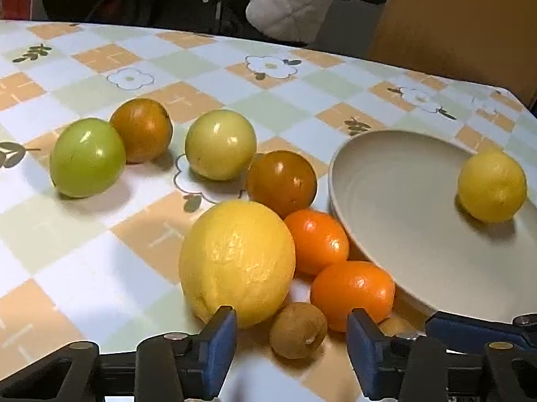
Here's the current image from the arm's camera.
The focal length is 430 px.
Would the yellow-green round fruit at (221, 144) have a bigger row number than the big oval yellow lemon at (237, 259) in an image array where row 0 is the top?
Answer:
no
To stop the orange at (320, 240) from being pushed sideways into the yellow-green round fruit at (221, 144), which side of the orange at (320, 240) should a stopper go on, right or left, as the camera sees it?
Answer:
left
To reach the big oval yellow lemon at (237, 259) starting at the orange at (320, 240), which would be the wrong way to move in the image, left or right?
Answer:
right
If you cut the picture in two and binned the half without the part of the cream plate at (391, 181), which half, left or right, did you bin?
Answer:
left
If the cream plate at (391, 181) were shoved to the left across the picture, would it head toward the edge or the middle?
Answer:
the middle
